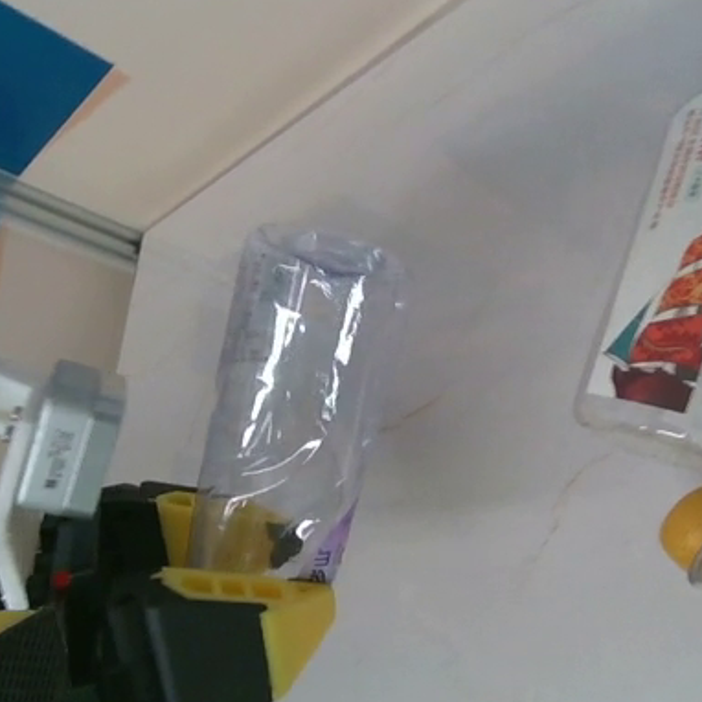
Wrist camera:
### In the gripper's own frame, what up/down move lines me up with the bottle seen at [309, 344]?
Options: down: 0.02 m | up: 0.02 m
down: 0.02 m

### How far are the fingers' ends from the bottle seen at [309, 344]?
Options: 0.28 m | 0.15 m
0.15 m

